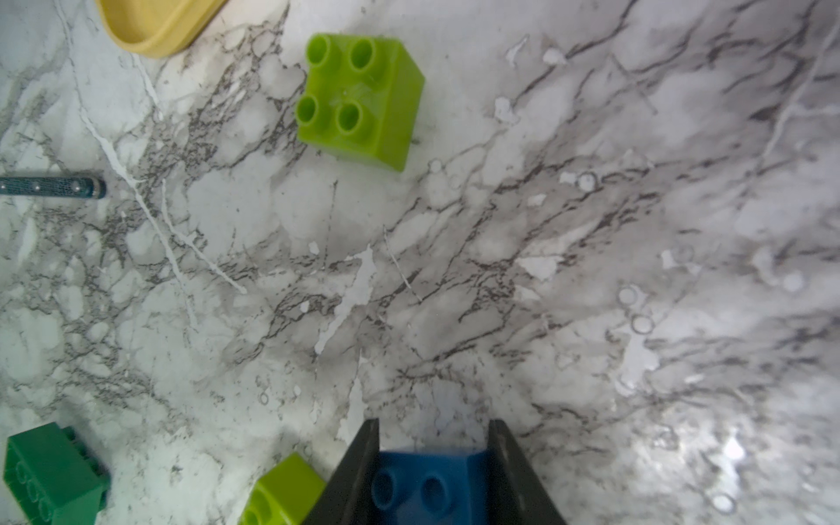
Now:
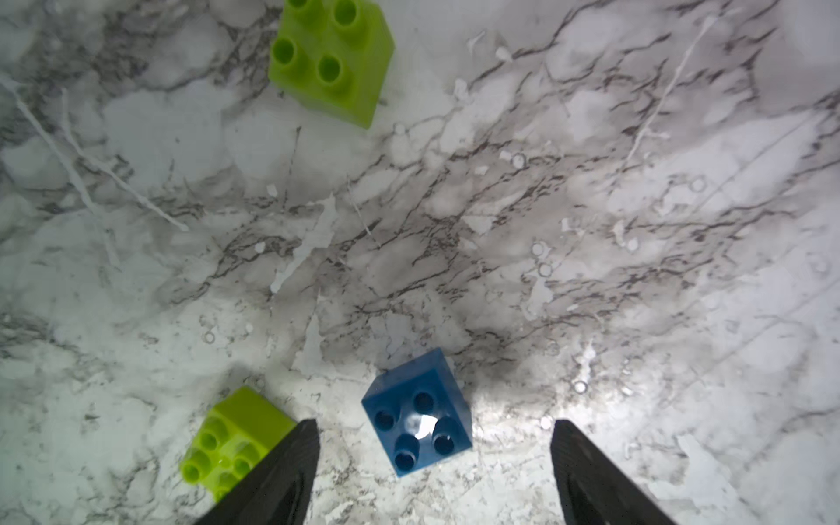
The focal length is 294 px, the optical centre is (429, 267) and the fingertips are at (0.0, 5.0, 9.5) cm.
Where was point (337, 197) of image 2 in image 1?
[374, 249]
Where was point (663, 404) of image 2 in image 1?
out of view
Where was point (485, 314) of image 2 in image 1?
[557, 385]
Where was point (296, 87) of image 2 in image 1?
[323, 142]
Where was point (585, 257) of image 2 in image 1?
[707, 303]
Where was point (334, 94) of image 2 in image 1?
[358, 141]
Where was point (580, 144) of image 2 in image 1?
[679, 147]
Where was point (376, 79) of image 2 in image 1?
[404, 118]
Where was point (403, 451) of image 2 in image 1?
out of view
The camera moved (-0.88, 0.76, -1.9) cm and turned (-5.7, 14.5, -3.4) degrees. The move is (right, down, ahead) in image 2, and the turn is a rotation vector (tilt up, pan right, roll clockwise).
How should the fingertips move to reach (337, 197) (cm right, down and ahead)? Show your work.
Same point in image 1: (374, 249)
Lens distortion: small
With the camera's turn undone = (374, 249) rotated by (5.7, -14.5, 3.4) degrees = (292, 210)
Disparity in x = 292 − 337 = -45 px
Pixels from centre = 292 − 429 = -137 px
Depth = (focal length × move right − pixels from centre × move ahead) / disparity = (294 × (-0.88) − (-137) × (-1.9)) / (-45) = (-258.72 − 260.3) / (-45) = -519.02 / (-45) = 11.5 cm
Right of the camera = (x − centre x) × depth / focal length = (337 − 429) × 11.5 / 294 = -3.6 cm
Down from the camera = (y − centre y) × depth / focal length = (197 − 267) × 11.5 / 294 = -2.7 cm
Offset = (right, down, depth) − fingertips = (-3.6, -2.7, 11.5) − (0.0, 5.0, 9.5) = (-3.6, -7.7, 2.0) cm
Between the fingers? no
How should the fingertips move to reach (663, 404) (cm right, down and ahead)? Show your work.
Same point in image 1: out of view, so can't triangulate
Estimated depth ≈ 11.2 cm
Right of the camera ≈ 8.9 cm
Down from the camera ≈ 4.9 cm
Offset = (right, down, depth) − fingertips = (8.9, 4.9, 11.2) − (0.0, 5.0, 9.5) = (8.9, -0.1, 1.7) cm
Between the fingers? no
